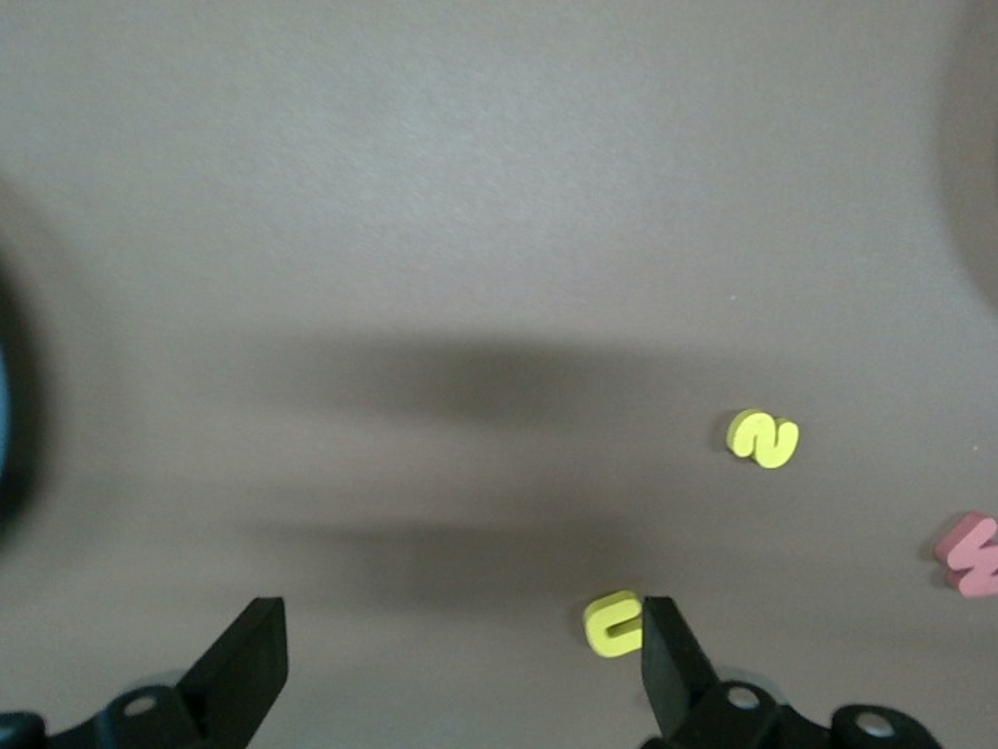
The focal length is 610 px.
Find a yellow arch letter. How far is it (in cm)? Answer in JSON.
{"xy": [613, 623], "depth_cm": 24.4}
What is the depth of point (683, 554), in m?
0.246
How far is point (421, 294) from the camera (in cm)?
22.2
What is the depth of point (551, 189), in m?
0.217
